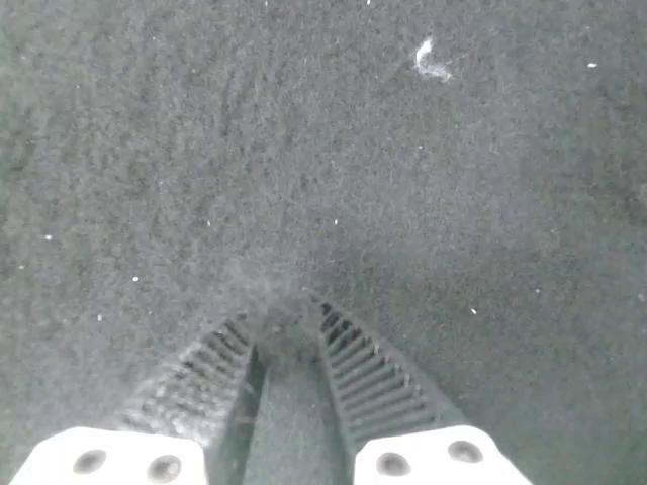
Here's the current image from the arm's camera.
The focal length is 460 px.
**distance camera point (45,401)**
approximately 0.139 metres

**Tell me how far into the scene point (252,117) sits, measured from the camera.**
approximately 0.141 metres

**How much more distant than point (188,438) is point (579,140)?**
approximately 0.054 metres

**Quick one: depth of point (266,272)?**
approximately 0.137 metres

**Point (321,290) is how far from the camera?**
approximately 0.135 metres

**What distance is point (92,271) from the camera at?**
approximately 0.140 metres

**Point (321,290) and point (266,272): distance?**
approximately 0.018 metres

